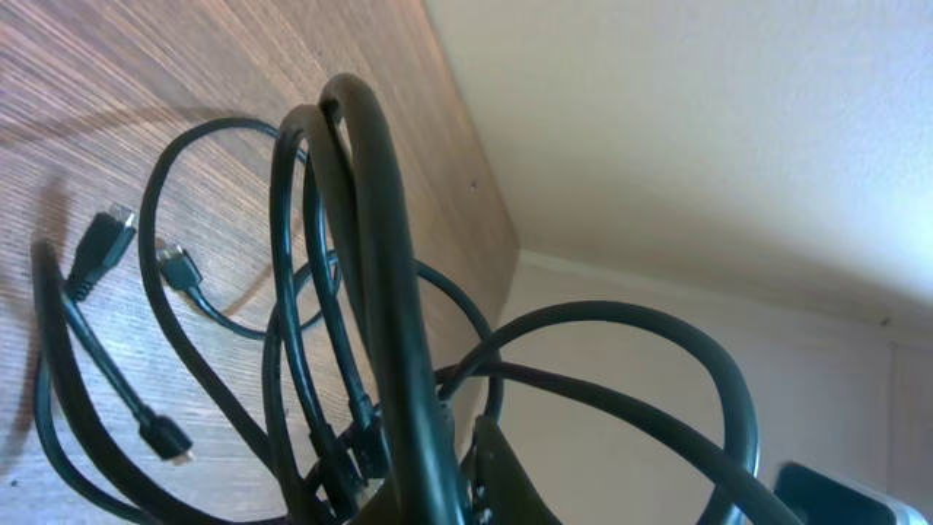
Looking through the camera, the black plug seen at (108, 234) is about 19.8 centimeters away.
